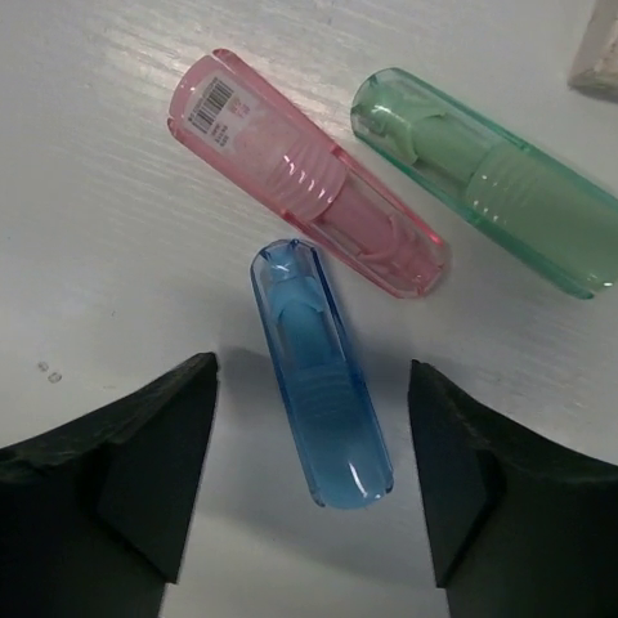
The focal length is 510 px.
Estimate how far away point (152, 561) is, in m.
0.10
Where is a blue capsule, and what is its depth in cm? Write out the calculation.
Location: (319, 386)
Edges: (277, 240), (359, 508)
Size in pixels = sqrt((359 - 277)^2 + (508 - 240)^2) = 280 px
Real size ≈ 8.5 cm
Depth = focal length * real size / size in pixels = 510 * 8.5 / 280 = 15.5 cm
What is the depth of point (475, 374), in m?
0.15
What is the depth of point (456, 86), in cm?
13.5
